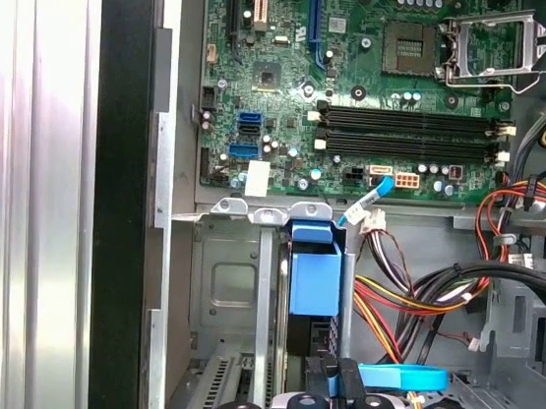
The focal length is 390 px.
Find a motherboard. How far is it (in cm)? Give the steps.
Position in the image: (325, 87)
Edges: (201, 82), (511, 94)
Apparent span = sqrt((511 - 201)^2 + (94 - 82)^2) = 310 px
Physical span: about 24.5 cm
Depth = focal length * physical span / apparent span = 390 * 24.5 / 310 = 30.8 cm
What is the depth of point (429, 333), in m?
0.323
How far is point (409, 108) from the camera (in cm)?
30.7
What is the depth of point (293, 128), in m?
0.301
